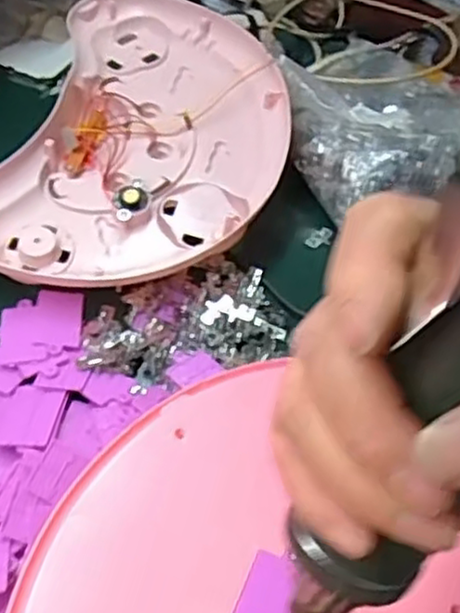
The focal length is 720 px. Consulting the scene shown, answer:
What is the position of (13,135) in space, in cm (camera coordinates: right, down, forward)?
(-21.0, -16.6, 67.8)

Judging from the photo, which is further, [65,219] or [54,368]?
[65,219]

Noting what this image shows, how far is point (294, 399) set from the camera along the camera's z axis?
19.4 centimetres

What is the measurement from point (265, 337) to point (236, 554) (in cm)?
20.7

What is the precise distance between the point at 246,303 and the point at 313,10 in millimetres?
481

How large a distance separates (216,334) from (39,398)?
0.138 m

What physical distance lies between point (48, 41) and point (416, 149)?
0.410 metres

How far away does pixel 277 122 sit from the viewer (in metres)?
0.626

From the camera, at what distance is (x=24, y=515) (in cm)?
39.7

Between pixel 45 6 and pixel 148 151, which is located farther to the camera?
pixel 45 6

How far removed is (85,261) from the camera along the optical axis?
54.6 centimetres

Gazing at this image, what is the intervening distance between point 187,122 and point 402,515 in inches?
19.90

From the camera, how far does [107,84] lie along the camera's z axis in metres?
0.649

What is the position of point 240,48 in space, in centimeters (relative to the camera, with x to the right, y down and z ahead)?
(0.8, -23.6, 66.4)

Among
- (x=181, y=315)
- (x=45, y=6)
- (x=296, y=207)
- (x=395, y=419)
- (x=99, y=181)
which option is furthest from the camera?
(x=45, y=6)

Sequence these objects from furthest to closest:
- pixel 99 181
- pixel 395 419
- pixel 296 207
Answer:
pixel 296 207 → pixel 99 181 → pixel 395 419

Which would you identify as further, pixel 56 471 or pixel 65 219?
pixel 65 219

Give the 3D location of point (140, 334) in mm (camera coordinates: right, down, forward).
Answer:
(-66, 21, 518)

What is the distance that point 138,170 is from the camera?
23.51 inches

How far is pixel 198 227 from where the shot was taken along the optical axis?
0.574m

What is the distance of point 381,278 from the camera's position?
16.6 centimetres

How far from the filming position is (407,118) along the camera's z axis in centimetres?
62.9

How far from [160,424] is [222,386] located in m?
0.044
